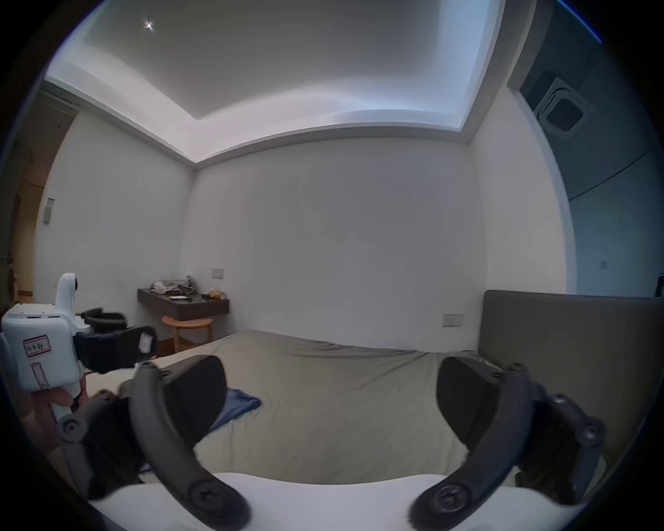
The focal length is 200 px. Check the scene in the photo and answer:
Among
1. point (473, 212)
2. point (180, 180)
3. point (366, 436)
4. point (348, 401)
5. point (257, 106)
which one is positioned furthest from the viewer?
point (180, 180)

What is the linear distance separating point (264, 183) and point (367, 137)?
110.0cm

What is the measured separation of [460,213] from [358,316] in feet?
3.868

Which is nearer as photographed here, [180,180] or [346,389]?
[346,389]

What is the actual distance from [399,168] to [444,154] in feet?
1.569

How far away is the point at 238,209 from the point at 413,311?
6.221ft

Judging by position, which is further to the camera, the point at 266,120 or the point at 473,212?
the point at 266,120

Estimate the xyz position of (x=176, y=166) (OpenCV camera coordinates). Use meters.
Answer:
(-1.981, -1.272, 1.769)

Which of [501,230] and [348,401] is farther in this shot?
[501,230]

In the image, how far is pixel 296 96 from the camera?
4.672 feet

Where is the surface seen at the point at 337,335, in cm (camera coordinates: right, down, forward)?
(4.2, 55.6, 150.1)

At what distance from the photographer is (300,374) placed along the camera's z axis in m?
0.956

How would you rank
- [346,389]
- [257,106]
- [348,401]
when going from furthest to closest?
[257,106], [346,389], [348,401]

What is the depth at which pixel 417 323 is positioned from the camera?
1366 millimetres

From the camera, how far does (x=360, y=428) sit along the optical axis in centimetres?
54.4

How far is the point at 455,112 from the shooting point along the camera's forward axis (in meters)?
1.254

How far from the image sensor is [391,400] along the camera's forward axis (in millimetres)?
726

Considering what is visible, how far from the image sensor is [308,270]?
159.8cm

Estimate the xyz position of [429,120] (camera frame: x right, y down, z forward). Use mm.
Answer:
(891, -1337, 1331)

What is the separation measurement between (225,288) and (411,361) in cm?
178.6

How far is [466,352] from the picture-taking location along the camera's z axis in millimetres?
1204

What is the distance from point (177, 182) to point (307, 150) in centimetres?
173.2

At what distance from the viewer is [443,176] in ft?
4.555
